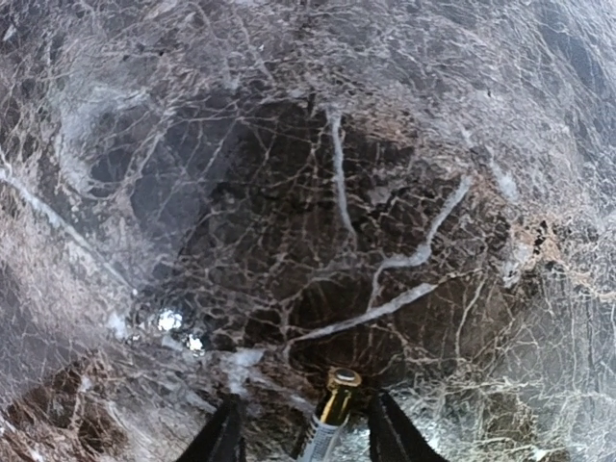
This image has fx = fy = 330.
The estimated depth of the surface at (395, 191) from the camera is 9 cm.
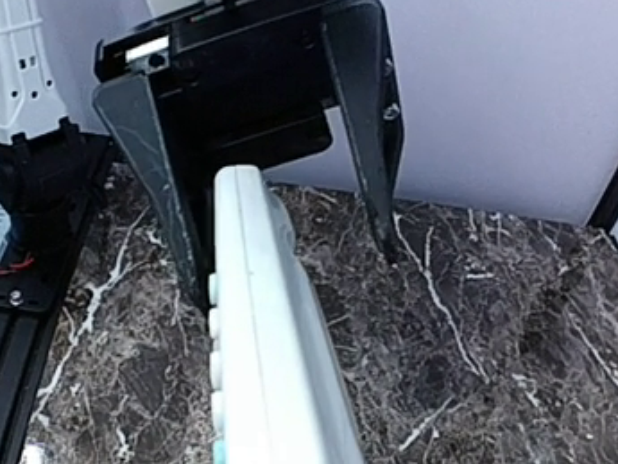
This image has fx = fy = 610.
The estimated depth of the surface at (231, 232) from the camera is 13 cm.
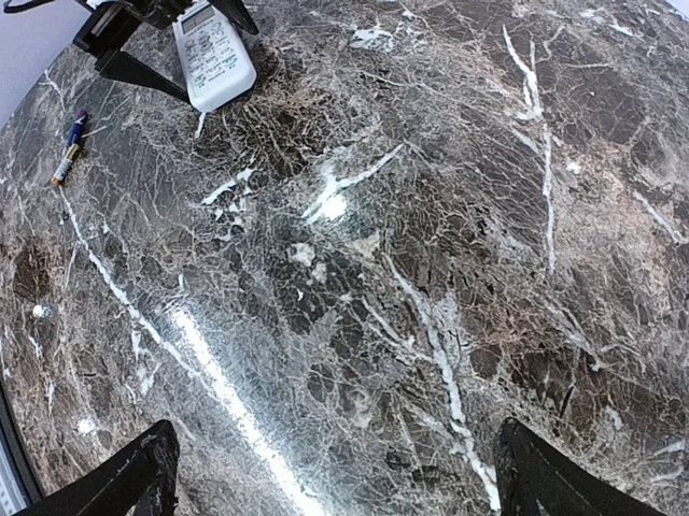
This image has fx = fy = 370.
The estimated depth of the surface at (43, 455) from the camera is 23 cm.
